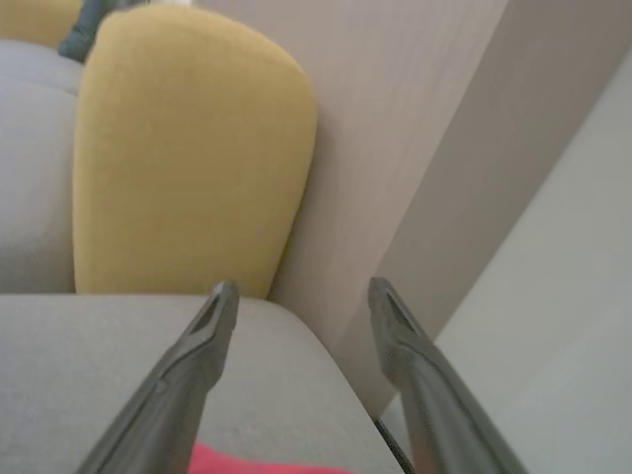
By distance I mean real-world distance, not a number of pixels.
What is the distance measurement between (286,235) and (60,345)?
0.321 m

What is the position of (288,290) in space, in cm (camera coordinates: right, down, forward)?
(-4.8, 9.4, 56.1)

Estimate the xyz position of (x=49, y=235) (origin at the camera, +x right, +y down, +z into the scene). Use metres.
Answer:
(-0.397, -0.004, 0.457)

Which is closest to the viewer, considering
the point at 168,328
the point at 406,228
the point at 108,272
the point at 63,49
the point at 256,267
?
the point at 168,328

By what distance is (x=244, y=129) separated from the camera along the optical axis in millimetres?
400

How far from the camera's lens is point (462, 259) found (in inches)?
17.26

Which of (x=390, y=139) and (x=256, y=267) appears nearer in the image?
(x=390, y=139)

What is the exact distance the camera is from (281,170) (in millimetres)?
447

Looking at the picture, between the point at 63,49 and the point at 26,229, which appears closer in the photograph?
the point at 26,229

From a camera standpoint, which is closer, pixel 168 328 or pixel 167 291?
pixel 168 328

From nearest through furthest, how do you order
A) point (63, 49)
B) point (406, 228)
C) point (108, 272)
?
1. point (406, 228)
2. point (108, 272)
3. point (63, 49)

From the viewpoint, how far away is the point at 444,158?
1.124 feet

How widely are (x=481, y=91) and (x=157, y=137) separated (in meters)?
0.334

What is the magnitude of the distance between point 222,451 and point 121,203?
30.4 centimetres

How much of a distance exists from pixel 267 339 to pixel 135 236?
21.4 centimetres

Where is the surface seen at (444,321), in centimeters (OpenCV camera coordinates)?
(20.2, 13.4, 51.1)

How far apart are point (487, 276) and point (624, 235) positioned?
0.158 m

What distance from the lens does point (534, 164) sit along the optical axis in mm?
386

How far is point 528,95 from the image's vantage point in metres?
0.332

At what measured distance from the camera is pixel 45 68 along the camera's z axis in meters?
1.356

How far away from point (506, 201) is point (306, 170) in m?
0.257

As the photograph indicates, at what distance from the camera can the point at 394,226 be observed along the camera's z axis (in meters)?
0.371

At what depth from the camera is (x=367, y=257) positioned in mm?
406
